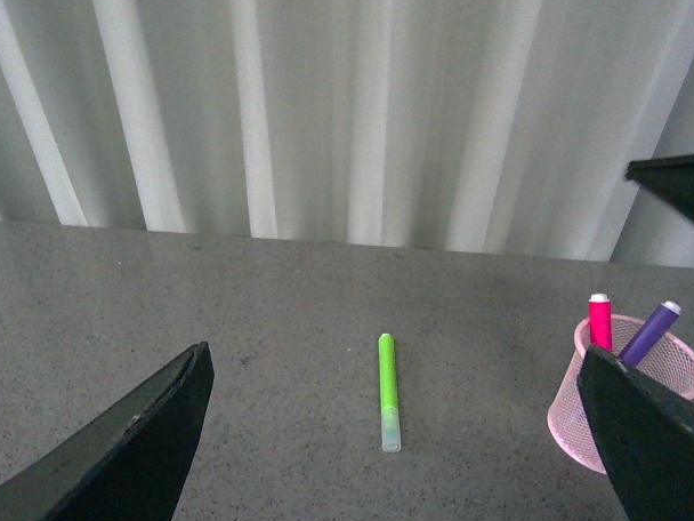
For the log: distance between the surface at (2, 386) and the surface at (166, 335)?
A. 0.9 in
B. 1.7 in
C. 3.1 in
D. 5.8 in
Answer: D.
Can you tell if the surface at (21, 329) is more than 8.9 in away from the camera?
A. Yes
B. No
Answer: A.
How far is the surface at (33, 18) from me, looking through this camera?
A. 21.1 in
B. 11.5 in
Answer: A.
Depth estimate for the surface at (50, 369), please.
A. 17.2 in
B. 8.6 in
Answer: A.
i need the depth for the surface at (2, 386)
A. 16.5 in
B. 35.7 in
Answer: A.
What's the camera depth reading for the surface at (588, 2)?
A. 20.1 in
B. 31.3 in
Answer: A.
